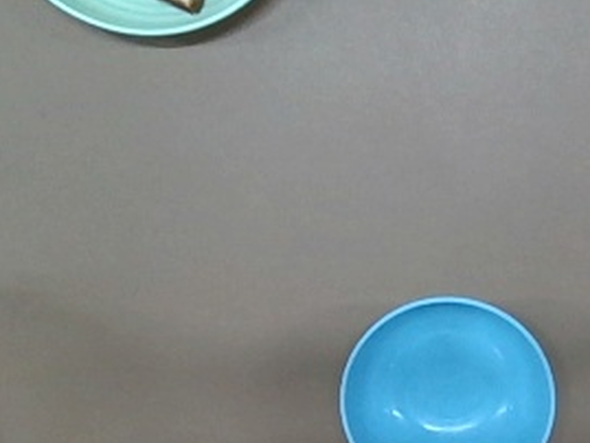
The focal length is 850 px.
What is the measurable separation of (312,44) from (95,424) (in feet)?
0.978

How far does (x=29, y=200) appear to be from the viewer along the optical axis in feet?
1.985

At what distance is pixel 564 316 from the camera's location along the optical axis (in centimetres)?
54.7

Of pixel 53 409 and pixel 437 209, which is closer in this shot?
pixel 437 209

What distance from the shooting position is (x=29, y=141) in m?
0.601

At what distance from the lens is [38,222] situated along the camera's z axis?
23.85 inches

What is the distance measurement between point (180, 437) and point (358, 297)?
16.0 cm

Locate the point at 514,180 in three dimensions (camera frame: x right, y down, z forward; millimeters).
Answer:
(143, -27, 546)

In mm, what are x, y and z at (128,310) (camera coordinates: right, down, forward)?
(-109, 61, 601)

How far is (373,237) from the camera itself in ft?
1.856

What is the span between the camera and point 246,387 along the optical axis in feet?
1.941

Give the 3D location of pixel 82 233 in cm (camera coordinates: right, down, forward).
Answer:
(-13.7, 1.0, 60.1)

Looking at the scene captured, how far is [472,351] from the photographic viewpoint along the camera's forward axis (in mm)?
552

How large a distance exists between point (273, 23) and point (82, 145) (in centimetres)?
14.8

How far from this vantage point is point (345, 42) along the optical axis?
0.558m

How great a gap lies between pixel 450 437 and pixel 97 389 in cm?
24.5

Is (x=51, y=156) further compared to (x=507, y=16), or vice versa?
(x=51, y=156)

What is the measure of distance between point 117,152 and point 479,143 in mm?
235

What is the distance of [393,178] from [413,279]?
6.8cm

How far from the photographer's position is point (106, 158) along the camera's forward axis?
593 mm

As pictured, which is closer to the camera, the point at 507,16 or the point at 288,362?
the point at 507,16
